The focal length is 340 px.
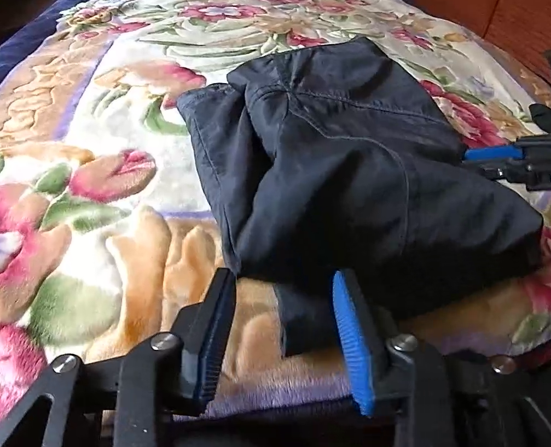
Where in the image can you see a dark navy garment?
(348, 169)

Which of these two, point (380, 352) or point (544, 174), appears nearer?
point (380, 352)

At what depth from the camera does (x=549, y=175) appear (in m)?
0.17

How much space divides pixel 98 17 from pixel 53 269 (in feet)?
2.13

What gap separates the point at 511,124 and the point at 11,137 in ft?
2.75

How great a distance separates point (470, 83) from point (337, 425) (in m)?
0.76

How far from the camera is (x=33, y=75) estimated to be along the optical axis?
1.249ft

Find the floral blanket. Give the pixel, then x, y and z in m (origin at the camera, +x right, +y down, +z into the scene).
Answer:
[47,186], at (-0.203, -0.029, 0.249)

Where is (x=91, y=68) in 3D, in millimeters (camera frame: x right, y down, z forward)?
(-280, -226, 412)

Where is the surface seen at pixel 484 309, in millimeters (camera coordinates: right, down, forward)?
(166, 72, 227)

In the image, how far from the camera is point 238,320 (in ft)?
0.61

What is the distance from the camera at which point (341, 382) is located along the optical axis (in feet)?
0.60

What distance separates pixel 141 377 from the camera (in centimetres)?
6.9

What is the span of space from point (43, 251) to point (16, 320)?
0.06 meters

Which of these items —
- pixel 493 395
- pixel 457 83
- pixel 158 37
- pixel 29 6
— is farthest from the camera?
pixel 29 6

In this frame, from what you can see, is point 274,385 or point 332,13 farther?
point 332,13

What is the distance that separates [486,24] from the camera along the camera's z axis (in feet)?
3.25

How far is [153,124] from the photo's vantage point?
338 mm

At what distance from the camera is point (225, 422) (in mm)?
174
